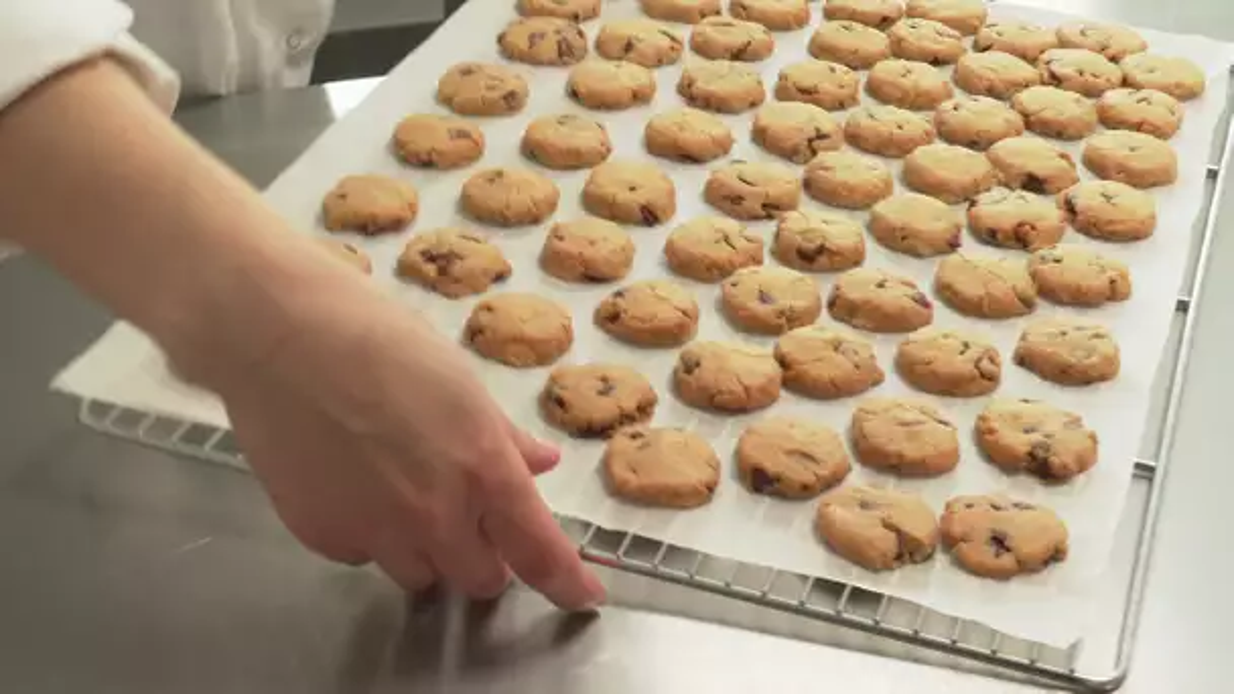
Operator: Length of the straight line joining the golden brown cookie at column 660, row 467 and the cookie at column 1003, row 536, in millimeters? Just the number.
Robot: 140
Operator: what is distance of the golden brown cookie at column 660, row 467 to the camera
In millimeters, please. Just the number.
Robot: 874
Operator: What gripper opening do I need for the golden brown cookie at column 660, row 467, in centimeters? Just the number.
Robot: 4.5
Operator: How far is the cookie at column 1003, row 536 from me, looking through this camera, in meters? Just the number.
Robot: 0.847
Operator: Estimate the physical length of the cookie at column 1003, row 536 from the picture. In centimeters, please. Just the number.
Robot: 5.0
